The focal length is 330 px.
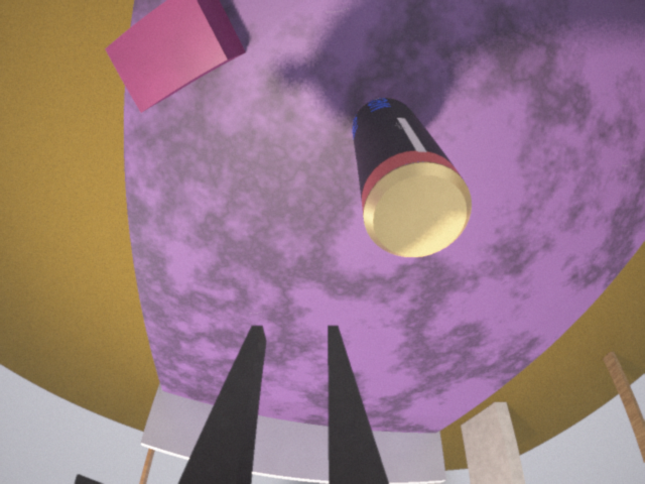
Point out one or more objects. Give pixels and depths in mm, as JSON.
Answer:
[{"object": "can", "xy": [406, 182], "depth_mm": 134}, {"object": "block", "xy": [173, 48], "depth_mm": 171}]

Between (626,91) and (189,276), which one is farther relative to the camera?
(189,276)

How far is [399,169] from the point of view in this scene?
134 millimetres

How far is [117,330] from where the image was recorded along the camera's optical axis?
1812mm

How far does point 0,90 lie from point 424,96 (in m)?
1.738

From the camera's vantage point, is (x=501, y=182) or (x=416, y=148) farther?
(x=501, y=182)

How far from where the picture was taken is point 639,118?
0.684 ft

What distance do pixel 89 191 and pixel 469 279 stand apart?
4.836 ft

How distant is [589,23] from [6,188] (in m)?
2.167

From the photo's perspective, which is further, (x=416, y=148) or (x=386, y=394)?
(x=386, y=394)

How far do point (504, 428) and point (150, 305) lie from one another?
2.824 m

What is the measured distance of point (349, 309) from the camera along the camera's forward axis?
386mm

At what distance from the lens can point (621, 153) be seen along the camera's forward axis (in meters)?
0.237

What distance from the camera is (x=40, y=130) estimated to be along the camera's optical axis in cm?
97.8

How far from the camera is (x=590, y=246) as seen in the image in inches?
12.36

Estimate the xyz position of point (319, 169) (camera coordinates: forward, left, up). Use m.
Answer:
(0.277, 0.002, 0.062)

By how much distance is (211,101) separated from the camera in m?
0.240

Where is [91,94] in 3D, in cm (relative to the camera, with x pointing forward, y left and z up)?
(90.9, 85.8, 54.8)
